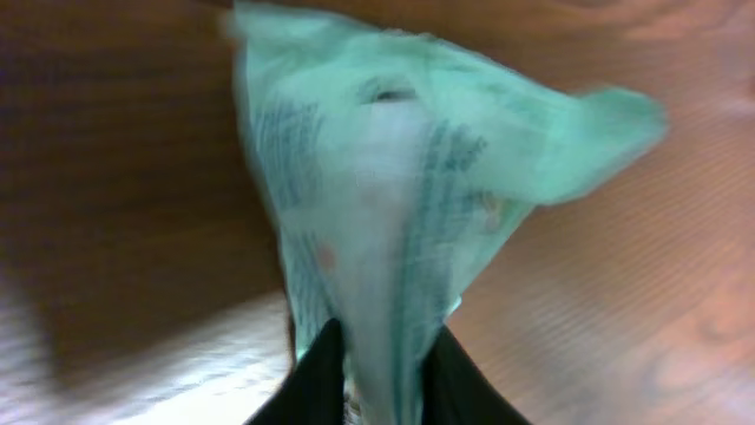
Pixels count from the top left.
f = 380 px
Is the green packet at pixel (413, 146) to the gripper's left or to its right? right
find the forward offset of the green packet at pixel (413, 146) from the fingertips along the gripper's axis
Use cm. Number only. 4.8
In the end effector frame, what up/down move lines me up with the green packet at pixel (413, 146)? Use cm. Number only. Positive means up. 3.9
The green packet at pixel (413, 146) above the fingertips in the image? yes
